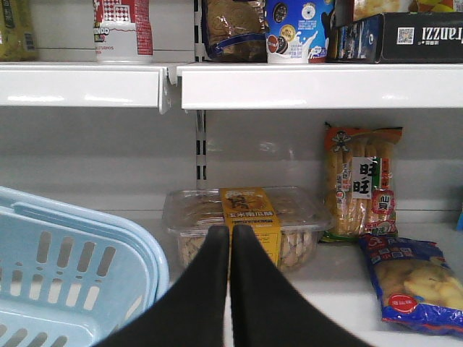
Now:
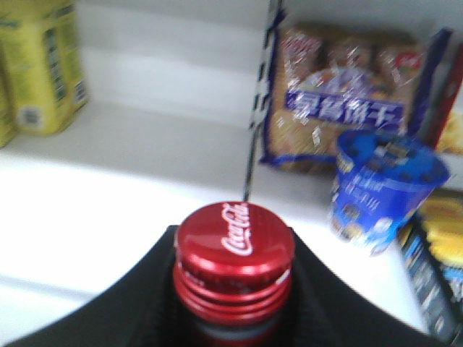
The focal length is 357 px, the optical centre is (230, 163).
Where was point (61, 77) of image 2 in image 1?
[10, 11]
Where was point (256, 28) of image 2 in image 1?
out of view
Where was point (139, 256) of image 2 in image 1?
[84, 65]
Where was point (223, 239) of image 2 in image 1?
moved
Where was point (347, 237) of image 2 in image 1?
[284, 44]
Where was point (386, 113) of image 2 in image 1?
out of view
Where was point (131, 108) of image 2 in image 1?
[80, 61]
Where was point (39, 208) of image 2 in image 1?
out of view
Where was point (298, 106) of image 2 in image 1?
out of view
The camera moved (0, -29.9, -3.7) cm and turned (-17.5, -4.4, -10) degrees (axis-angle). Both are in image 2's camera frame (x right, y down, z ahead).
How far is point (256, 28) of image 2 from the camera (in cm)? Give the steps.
Same point in image 1: out of view, so can't triangulate
Depth ≈ 48.4 cm
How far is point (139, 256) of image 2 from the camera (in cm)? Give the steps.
Same point in image 1: (84, 65)
Lens distortion: small
With the camera's turn undone = (84, 65) rotated by (17.5, 4.4, 10) degrees = (127, -88)
Parallax in y = -88 − 256 = -344 px
Pixels from centre = -88 − 163 = -251 px
Depth = (focal length × move down − pixels from centre × move ahead) ÷ parallax = (357 × (-29.9) − (-251) × (-3.7)) ÷ (-344) = (-10674.3 − 928.7) ÷ (-344) = -11603 ÷ (-344) = 33.7 cm
